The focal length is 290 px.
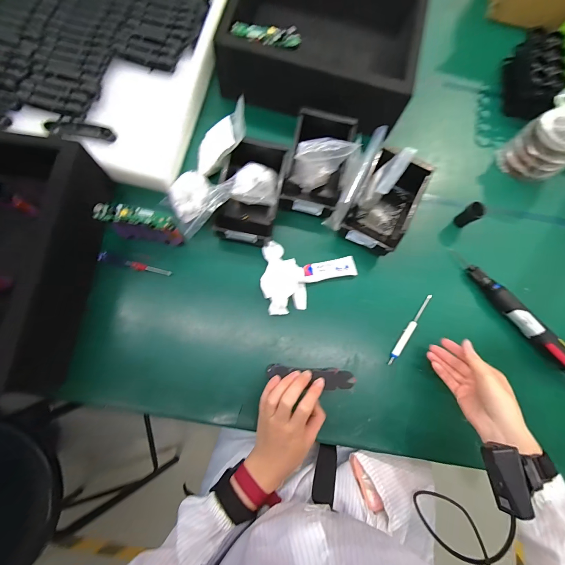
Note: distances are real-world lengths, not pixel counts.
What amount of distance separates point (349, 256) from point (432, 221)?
0.196 metres

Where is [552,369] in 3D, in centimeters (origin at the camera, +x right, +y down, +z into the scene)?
(47.5, 15.3, 51.1)

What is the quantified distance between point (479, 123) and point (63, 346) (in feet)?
3.167

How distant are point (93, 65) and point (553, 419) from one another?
3.442ft

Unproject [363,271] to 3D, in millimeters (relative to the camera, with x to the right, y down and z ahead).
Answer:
(150, -21, 542)

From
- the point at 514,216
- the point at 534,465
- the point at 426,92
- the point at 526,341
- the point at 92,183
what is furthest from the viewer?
the point at 426,92

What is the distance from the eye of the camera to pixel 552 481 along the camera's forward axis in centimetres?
33.8

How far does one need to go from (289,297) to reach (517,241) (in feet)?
1.536

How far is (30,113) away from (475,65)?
92.8 centimetres

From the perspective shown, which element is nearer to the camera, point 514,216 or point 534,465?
point 534,465

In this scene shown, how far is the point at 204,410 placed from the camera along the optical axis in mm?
500

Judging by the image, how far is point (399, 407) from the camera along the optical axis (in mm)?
481

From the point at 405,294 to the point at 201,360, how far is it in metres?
0.391

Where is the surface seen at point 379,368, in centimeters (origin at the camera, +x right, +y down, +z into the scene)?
(16.7, 14.9, 50.1)

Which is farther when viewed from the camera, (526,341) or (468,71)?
(468,71)

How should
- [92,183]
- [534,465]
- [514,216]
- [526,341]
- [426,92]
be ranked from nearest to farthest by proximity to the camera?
[534,465] → [92,183] → [526,341] → [514,216] → [426,92]

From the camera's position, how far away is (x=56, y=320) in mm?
455

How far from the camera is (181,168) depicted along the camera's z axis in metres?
0.564

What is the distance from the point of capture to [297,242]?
54.1 centimetres

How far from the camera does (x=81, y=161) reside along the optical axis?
437 millimetres

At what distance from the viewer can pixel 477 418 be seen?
1.317 ft

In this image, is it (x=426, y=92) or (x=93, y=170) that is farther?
(x=426, y=92)

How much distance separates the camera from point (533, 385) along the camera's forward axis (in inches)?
20.47
